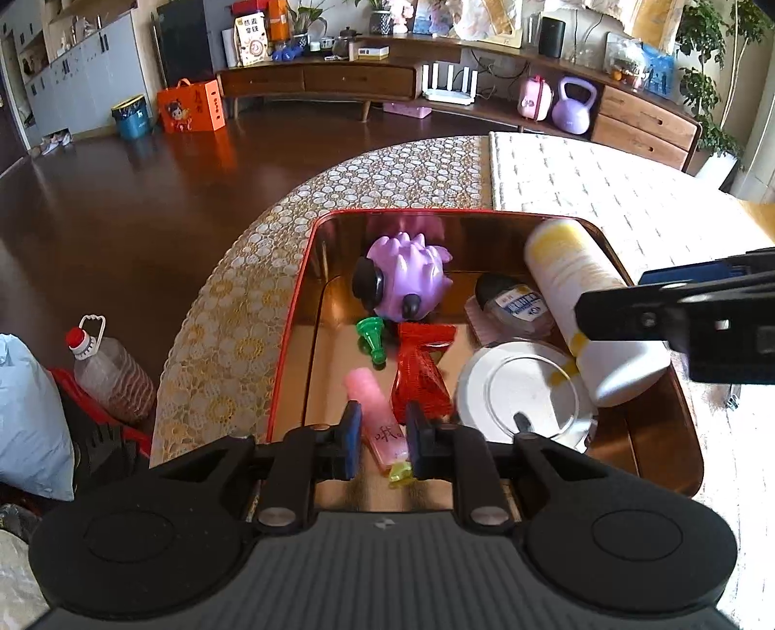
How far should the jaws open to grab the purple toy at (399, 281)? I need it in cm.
Roughly 4.9 centimetres

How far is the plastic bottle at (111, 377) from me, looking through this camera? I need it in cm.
Roughly 57.6 centimetres

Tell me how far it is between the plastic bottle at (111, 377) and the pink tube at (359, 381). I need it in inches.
Roughly 26.4 inches

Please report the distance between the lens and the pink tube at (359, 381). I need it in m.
Roughly 0.183 metres

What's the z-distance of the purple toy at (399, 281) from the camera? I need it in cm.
Roughly 19.0 centimetres

